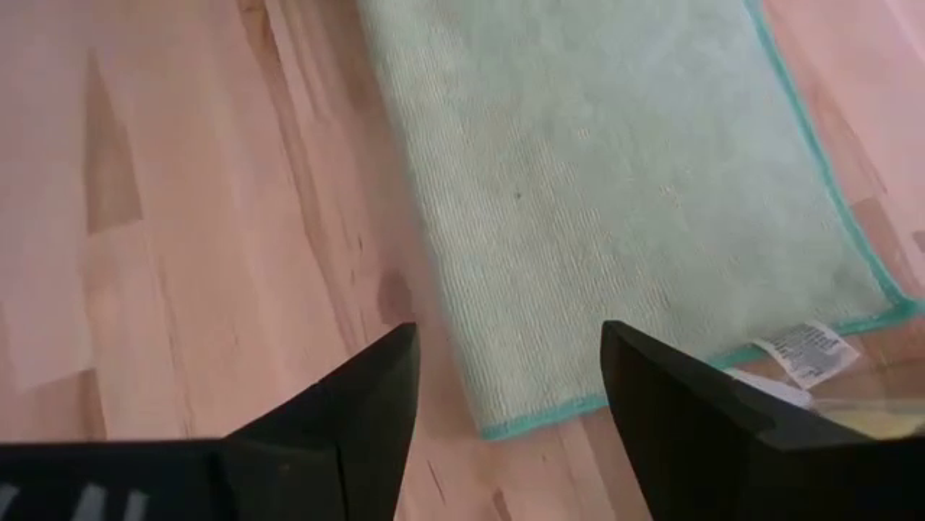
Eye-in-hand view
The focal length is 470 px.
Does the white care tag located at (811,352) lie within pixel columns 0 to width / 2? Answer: no
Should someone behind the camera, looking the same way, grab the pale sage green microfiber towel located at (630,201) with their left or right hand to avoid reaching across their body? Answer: right
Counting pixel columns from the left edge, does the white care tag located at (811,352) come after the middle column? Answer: yes
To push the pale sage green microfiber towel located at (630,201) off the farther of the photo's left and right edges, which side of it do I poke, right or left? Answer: right
